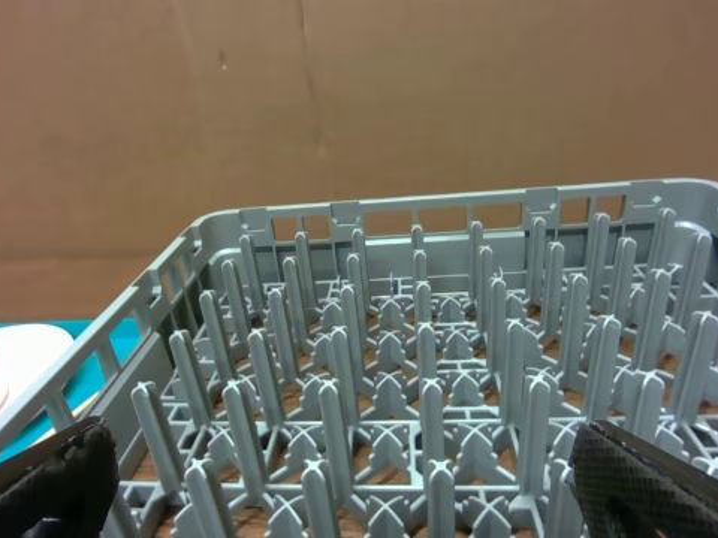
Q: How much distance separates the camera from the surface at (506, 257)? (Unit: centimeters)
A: 46.8 cm
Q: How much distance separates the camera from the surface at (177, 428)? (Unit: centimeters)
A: 33.5 cm
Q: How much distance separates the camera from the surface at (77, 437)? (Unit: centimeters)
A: 8.1 cm
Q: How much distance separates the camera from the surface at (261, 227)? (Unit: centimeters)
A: 48.8 cm
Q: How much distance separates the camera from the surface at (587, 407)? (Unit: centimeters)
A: 31.4 cm
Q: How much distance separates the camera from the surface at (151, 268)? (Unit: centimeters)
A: 38.0 cm
